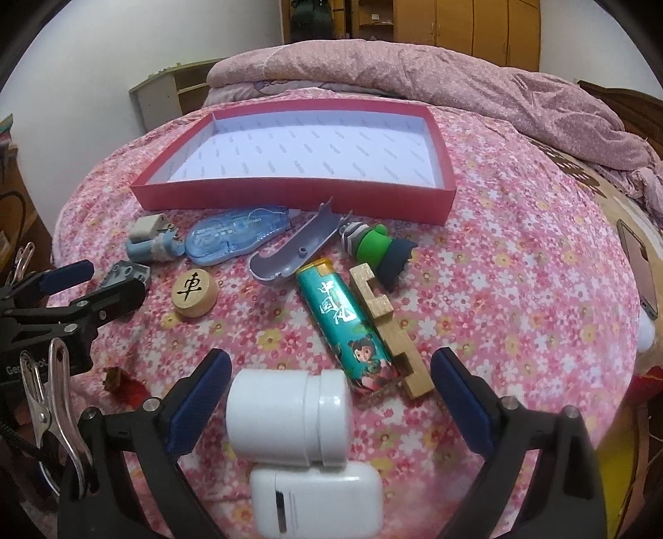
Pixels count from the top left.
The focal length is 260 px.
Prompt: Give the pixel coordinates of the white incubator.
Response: I'd need a view that shows the white incubator, and this one doesn't.

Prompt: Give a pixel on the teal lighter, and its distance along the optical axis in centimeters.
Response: 344,328, 12.2 centimetres

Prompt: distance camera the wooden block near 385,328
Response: around 12.4 centimetres

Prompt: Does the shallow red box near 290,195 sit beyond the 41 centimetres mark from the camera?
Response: no

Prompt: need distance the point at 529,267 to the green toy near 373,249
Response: around 11.6 centimetres

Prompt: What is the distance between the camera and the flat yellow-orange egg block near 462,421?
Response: I can't spot any flat yellow-orange egg block.

